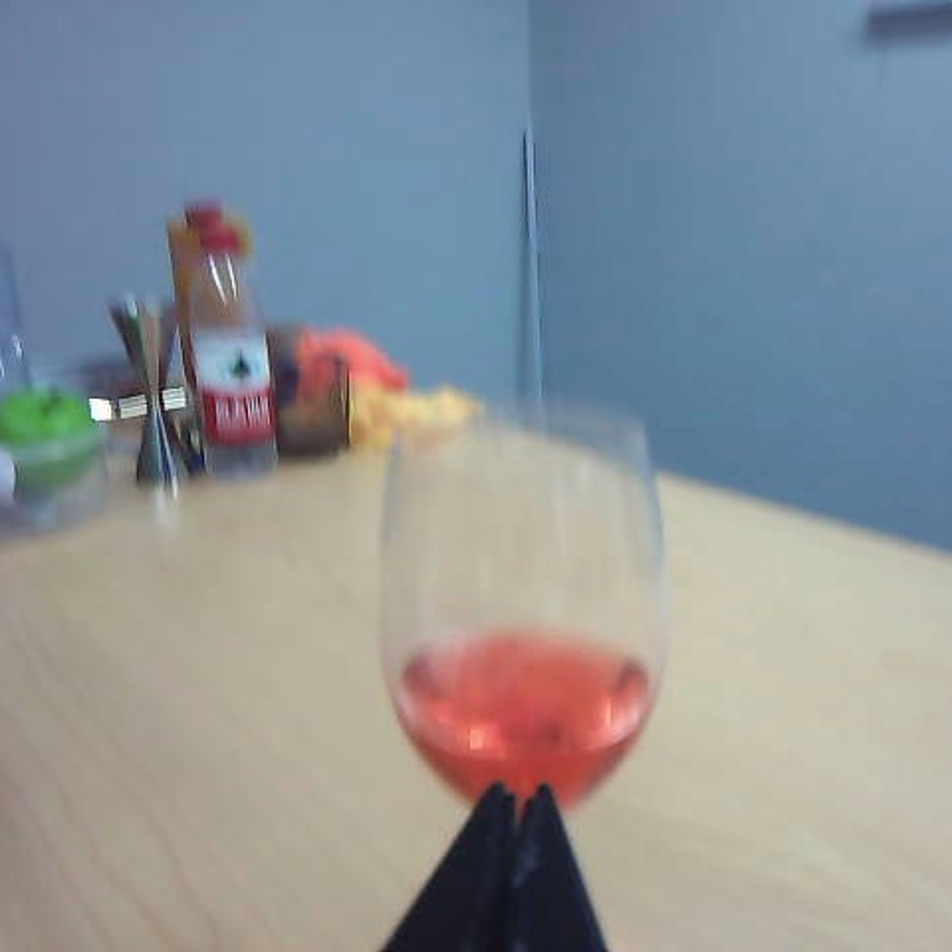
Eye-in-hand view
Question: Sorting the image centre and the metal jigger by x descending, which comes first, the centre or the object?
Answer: The centre

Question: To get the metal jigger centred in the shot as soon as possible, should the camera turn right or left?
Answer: Left

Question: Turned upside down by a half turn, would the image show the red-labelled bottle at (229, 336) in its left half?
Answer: No

